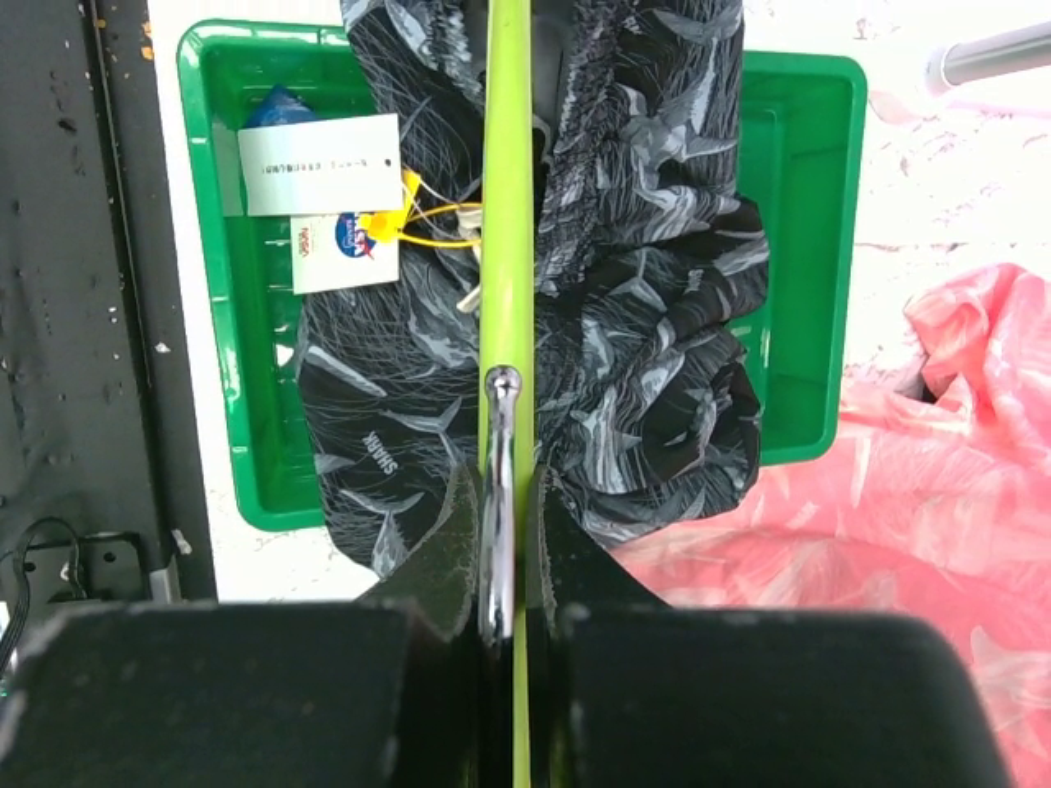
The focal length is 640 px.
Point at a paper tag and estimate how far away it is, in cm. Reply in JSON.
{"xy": [319, 168], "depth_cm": 33.0}
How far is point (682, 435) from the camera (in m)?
0.341
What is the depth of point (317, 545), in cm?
41.4
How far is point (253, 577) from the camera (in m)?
0.407
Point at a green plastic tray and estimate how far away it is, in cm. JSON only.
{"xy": [805, 99], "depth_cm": 40.2}
